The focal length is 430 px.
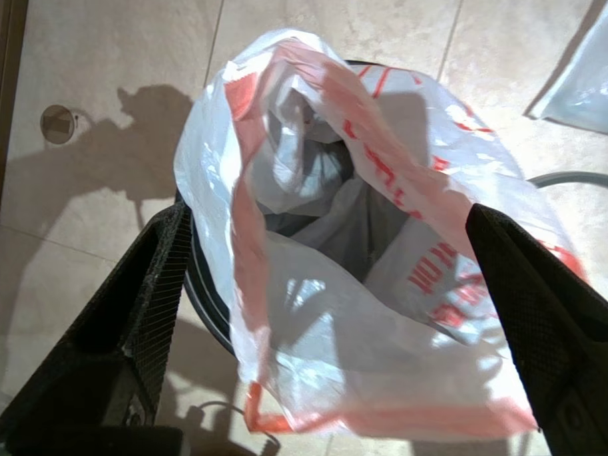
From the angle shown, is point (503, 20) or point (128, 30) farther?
point (128, 30)

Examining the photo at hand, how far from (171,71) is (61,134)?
210 millimetres

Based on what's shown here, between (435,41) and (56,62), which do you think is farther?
(56,62)

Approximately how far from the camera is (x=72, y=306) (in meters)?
0.64

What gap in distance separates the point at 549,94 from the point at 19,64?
0.77 meters

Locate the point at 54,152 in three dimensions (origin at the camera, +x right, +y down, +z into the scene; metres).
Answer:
(-0.395, -0.119, 0.674)

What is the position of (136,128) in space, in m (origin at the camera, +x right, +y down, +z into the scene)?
(-0.253, -0.149, 0.644)

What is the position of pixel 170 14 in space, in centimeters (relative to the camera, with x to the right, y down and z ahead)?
(-19.5, -31.1, 62.6)

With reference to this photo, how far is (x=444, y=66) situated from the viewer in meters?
0.56

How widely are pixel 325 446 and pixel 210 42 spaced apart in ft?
2.02

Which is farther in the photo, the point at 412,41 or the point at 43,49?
the point at 43,49

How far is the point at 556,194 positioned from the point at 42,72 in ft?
2.54

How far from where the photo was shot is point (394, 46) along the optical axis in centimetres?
56.5

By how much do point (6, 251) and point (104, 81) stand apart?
31.2 centimetres

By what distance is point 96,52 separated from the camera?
65.7 centimetres

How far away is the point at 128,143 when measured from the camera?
0.65 metres

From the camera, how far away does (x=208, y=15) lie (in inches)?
24.16

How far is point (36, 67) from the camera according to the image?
681 mm

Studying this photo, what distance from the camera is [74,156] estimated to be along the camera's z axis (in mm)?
661

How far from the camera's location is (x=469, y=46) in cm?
54.7

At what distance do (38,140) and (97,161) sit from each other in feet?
0.40
